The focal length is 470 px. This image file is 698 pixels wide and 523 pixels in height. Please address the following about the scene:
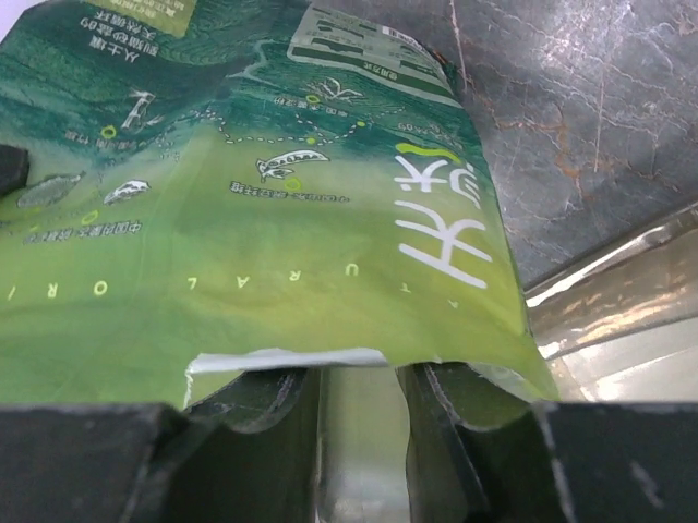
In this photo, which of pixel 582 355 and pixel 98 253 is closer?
pixel 98 253

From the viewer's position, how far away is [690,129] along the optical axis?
0.219 metres

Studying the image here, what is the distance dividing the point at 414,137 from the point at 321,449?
10.3 centimetres

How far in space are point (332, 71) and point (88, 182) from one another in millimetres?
96

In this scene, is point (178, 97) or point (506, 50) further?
point (506, 50)

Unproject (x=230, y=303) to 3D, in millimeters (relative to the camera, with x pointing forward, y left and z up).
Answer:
(115, 29, -10)

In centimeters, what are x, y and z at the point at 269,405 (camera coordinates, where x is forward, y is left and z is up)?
(7.7, 1.3, -2.4)

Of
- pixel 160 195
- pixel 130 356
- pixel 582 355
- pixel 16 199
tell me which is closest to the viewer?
pixel 130 356

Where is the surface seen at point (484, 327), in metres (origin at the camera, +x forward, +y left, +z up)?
(0.111, -0.032, -0.016)

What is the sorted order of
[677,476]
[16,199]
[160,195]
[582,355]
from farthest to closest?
[582,355], [16,199], [160,195], [677,476]

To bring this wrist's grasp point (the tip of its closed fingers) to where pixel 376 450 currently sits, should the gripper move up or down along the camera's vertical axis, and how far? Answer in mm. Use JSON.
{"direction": "down", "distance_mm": 28}

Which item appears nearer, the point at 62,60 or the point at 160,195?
the point at 160,195

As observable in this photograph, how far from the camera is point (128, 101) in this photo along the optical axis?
0.592ft

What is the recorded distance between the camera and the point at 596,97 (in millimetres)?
241

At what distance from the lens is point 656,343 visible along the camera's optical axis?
0.844 ft

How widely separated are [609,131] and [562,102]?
2.9 cm

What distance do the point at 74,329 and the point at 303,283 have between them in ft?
0.208

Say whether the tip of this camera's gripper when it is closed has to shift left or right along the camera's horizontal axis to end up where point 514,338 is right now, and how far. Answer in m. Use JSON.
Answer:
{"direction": "right", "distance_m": 0.036}

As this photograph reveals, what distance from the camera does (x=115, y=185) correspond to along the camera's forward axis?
151 millimetres

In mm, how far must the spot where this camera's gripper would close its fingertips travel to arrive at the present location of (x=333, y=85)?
89

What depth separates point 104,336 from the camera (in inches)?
4.84

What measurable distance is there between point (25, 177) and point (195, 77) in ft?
0.228

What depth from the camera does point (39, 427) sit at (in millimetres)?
34

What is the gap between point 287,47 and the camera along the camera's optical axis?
190mm

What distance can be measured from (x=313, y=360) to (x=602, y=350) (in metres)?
0.245

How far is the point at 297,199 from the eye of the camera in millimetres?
134

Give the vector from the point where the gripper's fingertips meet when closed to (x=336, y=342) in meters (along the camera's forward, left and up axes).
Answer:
(-0.049, 0.007, 0.001)
